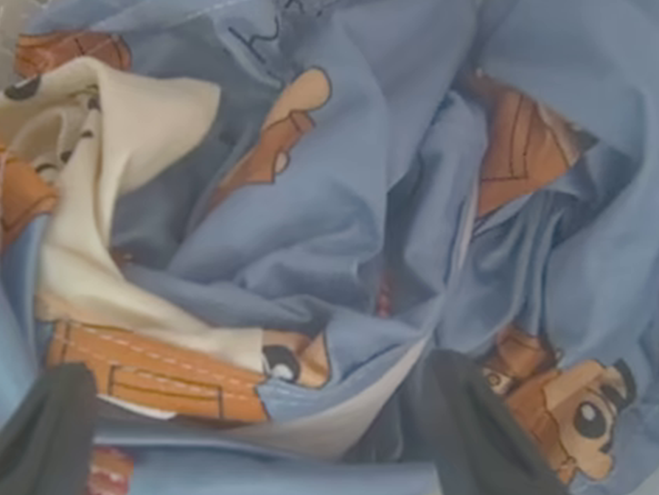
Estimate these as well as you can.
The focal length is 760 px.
Q: Which of these is closer to the viewer: point 485,5 or point 305,268?
A: Point 305,268 is closer.
Q: Distance of point 485,5 relative to the clothes at 285,210? Use millimetres.
A: Roughly 67 mm in a straight line.
Q: What distance is the clothes at 285,210 from the camera at? Use millimetres.
A: Its depth is about 151 mm.
Q: For the log: distance between point 327,424 and point 305,268? Use millimetres.
A: I get 31 mm.
